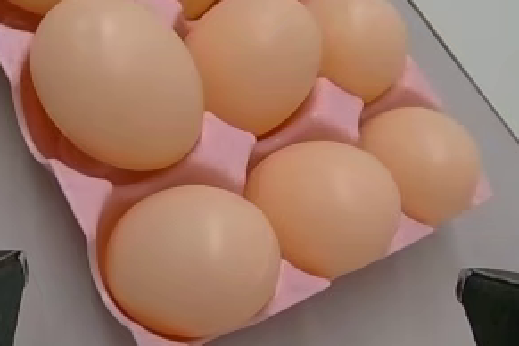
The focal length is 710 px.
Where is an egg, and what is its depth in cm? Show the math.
Position in the image: (116, 79)
Opposite edges: (59, 4), (175, 159)
Span in the image = √((175 − 59)² + (159 − 4)²) = 194 px
Physical span ≈ 4.9 cm
Distance from the camera = focal length × physical span / span in the image = 710 × 4.9 / 194 = 17.9 cm
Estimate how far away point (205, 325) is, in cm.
16.9
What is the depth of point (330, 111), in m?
0.21
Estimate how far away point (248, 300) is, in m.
0.17
